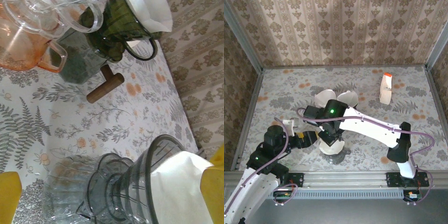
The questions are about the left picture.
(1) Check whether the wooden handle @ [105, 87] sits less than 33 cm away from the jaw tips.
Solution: yes
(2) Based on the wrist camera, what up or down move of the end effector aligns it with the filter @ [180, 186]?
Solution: down by 4.0 cm
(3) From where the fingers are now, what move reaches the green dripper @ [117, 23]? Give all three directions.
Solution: right by 1.1 cm, then up by 7.3 cm, then forward by 19.7 cm
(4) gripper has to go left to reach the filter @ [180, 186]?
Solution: no
